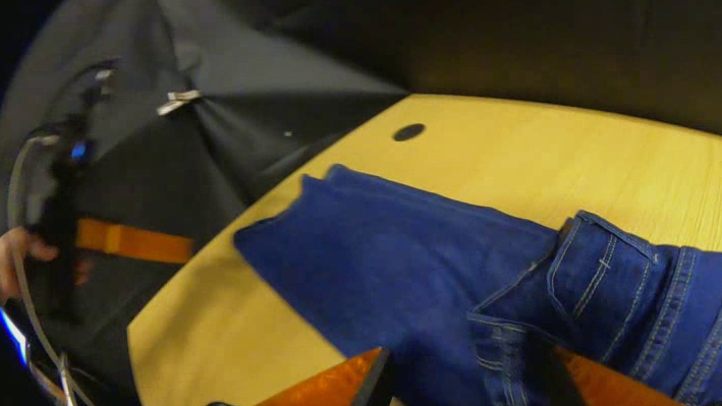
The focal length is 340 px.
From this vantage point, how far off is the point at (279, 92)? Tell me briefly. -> 73.9 centimetres from the camera.
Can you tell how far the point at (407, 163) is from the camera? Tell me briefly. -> Roughly 42.4 centimetres.
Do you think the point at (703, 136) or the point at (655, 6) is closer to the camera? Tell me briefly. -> Closer: the point at (655, 6)
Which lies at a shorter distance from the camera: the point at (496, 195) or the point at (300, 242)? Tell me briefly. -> The point at (496, 195).
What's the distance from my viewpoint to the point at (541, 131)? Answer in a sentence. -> The point at (541, 131) sits about 34.3 centimetres away.
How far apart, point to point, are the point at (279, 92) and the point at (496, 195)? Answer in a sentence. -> My estimate is 63.0 centimetres.
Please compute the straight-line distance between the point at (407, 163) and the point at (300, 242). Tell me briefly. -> Straight line: 17.9 centimetres.
